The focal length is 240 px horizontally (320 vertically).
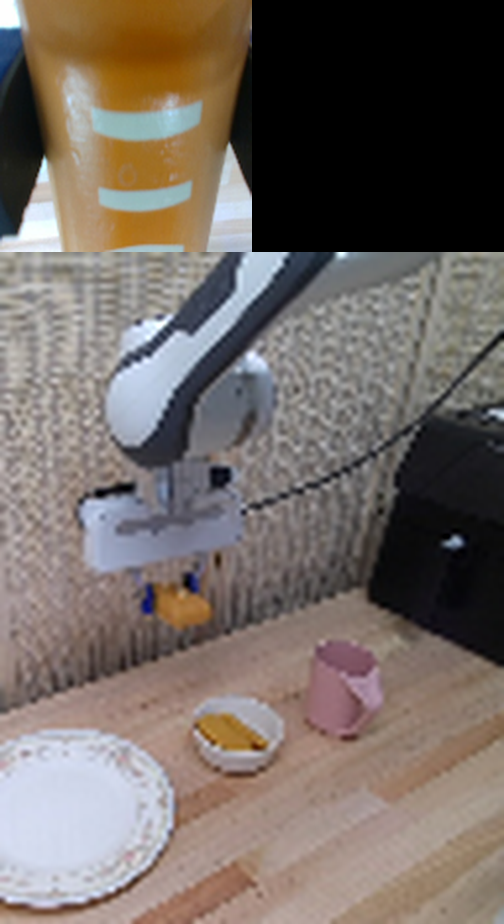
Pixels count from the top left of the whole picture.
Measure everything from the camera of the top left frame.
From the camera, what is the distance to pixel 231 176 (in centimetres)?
37.6

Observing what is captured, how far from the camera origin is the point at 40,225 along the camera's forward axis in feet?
1.391

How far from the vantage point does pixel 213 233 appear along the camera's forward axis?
17.59 inches

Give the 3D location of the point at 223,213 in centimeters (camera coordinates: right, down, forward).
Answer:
(16.6, 11.3, 41.9)

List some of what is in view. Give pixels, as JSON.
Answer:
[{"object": "bread", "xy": [138, 128]}]

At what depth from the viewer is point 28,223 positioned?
0.420 metres

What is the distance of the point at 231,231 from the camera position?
44.5 cm

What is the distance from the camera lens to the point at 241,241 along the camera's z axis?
1.513 ft

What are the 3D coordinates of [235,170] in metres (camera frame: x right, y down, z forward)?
(0.164, 0.051, 0.370)

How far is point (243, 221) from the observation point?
432mm

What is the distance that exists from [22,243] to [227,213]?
366 mm

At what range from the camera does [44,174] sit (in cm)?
36.5
